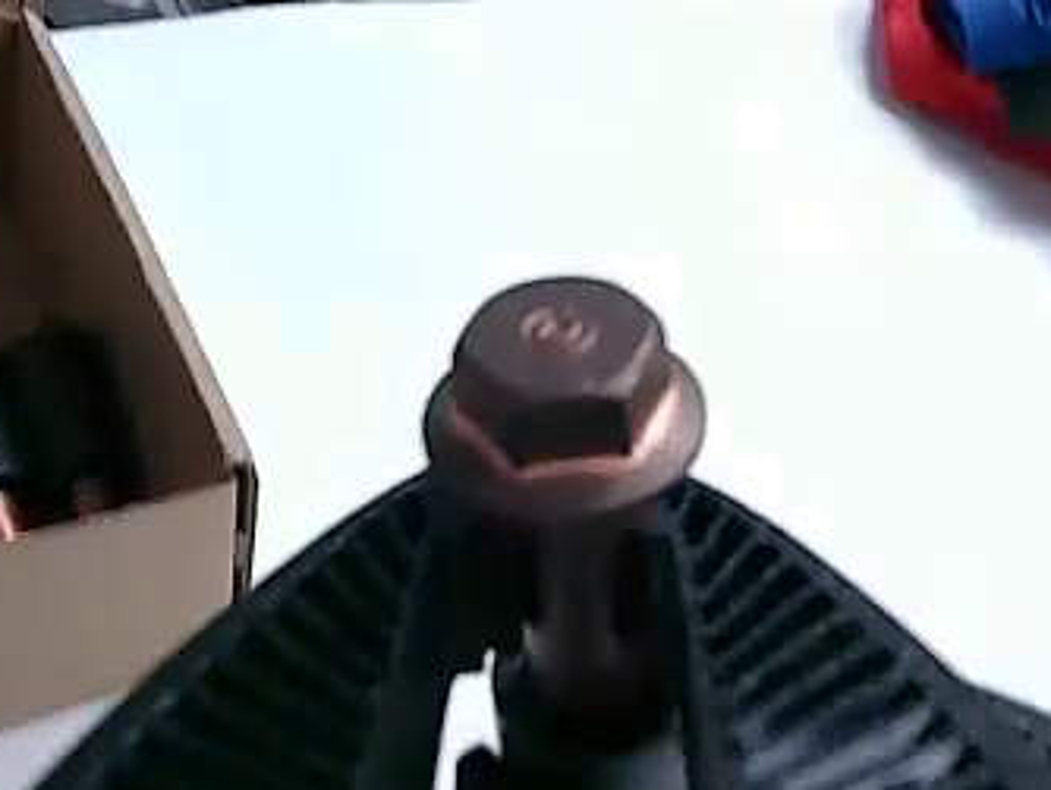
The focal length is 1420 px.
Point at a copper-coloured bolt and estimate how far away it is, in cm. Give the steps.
Position in the image: (564, 410)
Endpoints: (432, 461), (650, 509)
Apparent size = √((650 - 432)² + (509 - 461)²) = 223 px
Actual size ≈ 1.8 cm
Depth = focal length × actual size / apparent size = 1420 × 1.8 / 223 = 11.5 cm
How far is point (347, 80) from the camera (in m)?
0.440
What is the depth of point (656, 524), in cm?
11.4
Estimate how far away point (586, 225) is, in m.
0.415
